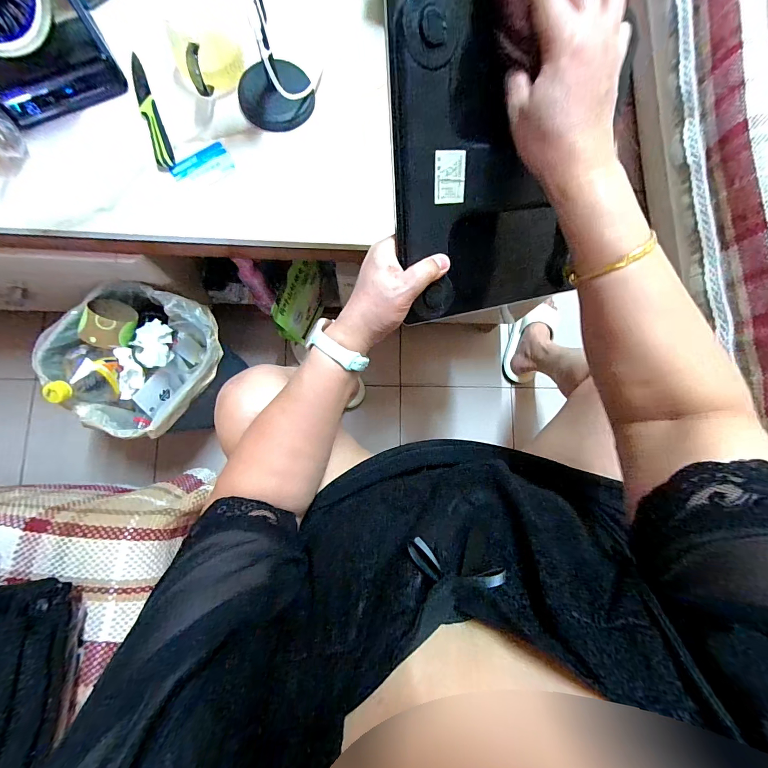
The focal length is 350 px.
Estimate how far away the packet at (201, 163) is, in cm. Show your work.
Opposite edges: (175, 179), (228, 152)
Real span across the line of sight ≈ 8.6 cm
Span in pixels = √((228 − 175)² + (179 − 152)²) = 59 px
Depth = focal length × real span / span in pixels = 350 × 8.6 / 59 = 51.0 cm
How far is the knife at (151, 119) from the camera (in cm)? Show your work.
Opposite edges: (132, 54), (169, 172)
Real span across the line of sight ≈ 17.7 cm
Span in pixels = √((169 − 132)² + (172 − 54)²) = 124 px
Depth = focal length × real span / span in pixels = 350 × 17.7 / 124 = 50.0 cm
